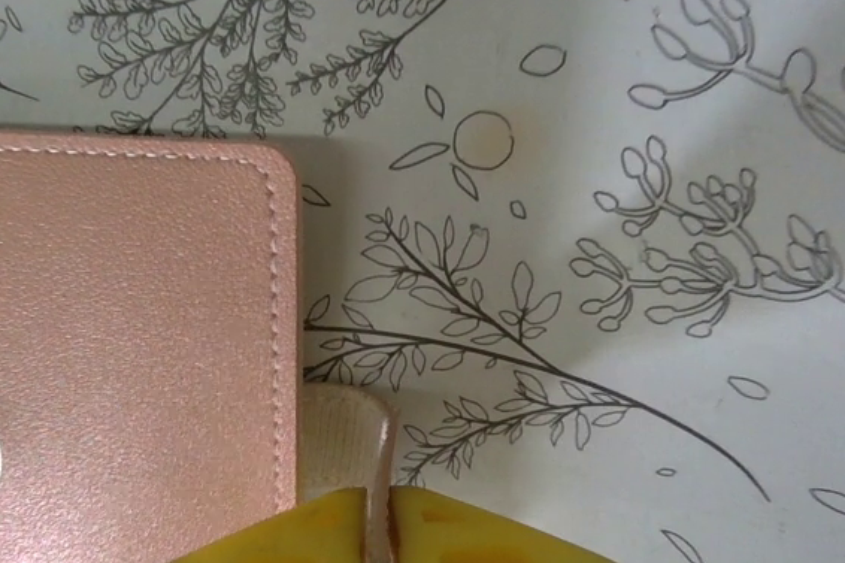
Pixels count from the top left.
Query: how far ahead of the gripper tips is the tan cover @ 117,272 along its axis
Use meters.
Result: 0.011 meters.
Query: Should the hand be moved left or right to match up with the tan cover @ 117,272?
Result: Left.
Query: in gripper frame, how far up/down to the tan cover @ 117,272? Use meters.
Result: 0.038 meters up.
